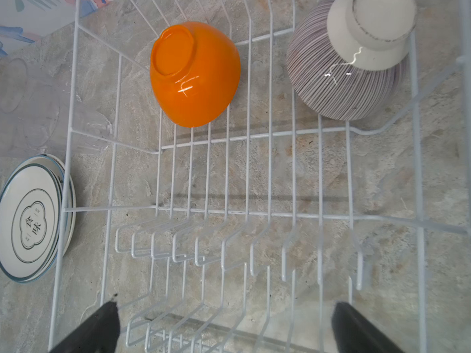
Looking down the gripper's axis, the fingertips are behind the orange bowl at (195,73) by 20.0 cm.
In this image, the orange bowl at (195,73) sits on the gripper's left.
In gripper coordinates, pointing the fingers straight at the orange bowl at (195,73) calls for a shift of 2.9 cm to the left and 8.0 cm up.
